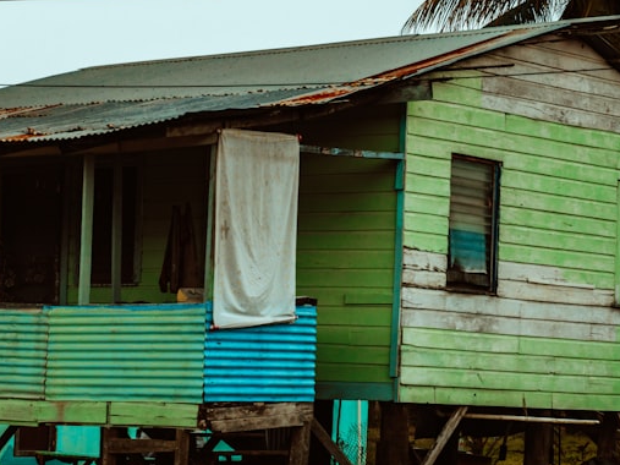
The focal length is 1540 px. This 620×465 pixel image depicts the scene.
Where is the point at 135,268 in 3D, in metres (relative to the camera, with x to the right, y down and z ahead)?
(-2.02, 0.42, 17.68)

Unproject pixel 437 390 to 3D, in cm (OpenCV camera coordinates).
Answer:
(135, 168, 1627)

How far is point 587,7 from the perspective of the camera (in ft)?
82.0

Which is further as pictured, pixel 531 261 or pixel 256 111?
pixel 531 261

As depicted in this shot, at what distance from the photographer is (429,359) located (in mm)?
16188

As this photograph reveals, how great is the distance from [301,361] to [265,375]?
19.4 inches

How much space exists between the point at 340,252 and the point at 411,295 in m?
0.90

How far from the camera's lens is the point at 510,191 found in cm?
1716

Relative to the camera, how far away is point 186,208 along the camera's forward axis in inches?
640

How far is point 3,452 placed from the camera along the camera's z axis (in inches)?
1092

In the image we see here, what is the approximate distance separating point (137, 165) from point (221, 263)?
144 inches

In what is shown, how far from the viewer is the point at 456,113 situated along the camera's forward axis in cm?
1663

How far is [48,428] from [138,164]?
415 inches

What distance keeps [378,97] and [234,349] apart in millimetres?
2983

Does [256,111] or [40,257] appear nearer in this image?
[256,111]

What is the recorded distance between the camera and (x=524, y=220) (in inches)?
679

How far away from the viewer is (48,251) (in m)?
18.3

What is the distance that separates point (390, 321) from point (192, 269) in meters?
2.13

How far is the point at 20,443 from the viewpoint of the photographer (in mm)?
26850

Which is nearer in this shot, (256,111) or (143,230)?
(256,111)

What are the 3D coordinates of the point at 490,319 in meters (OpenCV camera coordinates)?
(1.98, 0.96, 16.85)
